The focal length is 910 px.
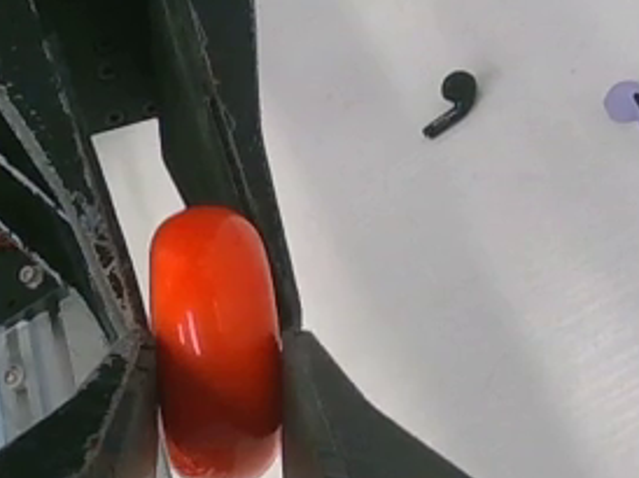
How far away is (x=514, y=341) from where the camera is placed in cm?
35.9

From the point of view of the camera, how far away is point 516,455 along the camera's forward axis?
34.2 centimetres

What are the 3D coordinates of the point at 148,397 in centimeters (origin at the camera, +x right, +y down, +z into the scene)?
(-2.3, 2.1, 12.0)

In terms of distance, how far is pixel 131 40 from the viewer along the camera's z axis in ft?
0.686

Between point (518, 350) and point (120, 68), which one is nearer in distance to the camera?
point (120, 68)

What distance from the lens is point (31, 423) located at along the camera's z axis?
46.1 cm

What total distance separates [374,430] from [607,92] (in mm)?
302

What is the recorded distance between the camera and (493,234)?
0.381 meters

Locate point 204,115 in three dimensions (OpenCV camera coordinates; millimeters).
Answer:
(-23, -24, 178)

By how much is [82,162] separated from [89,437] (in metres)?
0.083

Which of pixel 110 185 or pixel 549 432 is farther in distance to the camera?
pixel 110 185

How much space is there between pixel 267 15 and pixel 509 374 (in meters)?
0.243

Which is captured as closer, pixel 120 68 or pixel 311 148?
pixel 120 68

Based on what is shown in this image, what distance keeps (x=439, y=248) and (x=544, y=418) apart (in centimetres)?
8.4

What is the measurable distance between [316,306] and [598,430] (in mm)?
131

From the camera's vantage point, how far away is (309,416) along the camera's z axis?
4.14 inches

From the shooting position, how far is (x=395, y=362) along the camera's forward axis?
378 mm

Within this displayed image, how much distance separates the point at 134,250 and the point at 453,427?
201 millimetres

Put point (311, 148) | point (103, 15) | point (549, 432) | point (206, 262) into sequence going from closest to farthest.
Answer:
point (206, 262) → point (103, 15) → point (549, 432) → point (311, 148)

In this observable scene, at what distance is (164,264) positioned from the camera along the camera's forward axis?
14.5 centimetres

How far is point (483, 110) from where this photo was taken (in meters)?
0.405

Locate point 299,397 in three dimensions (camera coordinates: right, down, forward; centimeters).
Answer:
(-0.3, 2.0, 11.6)

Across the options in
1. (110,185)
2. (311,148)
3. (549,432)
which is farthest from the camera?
(110,185)
